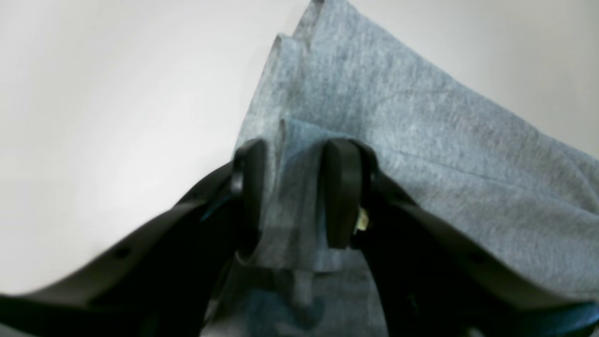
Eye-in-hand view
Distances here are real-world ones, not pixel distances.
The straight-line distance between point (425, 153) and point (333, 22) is 9.3 centimetres.
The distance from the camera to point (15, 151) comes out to 12.9 centimetres.
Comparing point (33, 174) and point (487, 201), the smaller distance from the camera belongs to point (33, 174).
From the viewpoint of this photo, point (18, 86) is 12.9 centimetres away.
